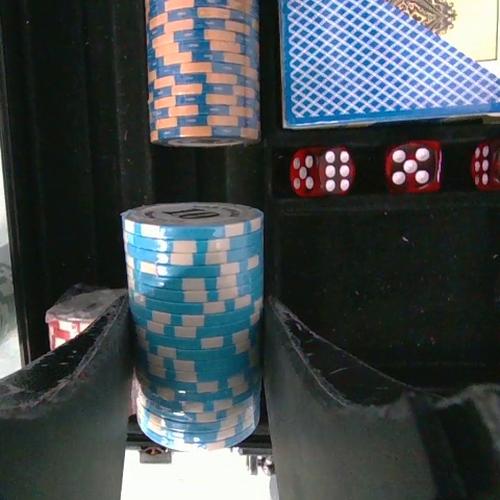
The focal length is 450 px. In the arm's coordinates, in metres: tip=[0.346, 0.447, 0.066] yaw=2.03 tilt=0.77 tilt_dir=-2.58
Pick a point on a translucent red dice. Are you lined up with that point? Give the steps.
Translucent red dice: pixel (415, 156)
Where the gripper would land if it went straight down: (197, 304)
Error right in the picture ≈ 0.075 m
Error up in the picture ≈ 0.050 m
Picture right, in the arm's axes = (cos(yaw), sin(yaw)) = (cos(2.03), sin(2.03)) = (-0.443, 0.896)
Picture up, in the arm's axes = (-sin(yaw), cos(yaw)) = (-0.896, -0.443)
Move = error right * picture right + error up * picture up = 0.075 * (-0.443, 0.896) + 0.050 * (-0.896, -0.443) = (-0.078, 0.045) m
Target = tip + move = (0.346, 0.447) + (-0.078, 0.045) = (0.268, 0.492) m
Distance to move = sqrt((-0.078)^2 + 0.045^2) = 0.090 m
Lined up (within 0.02 m)? 0.090 >= 0.02, so no
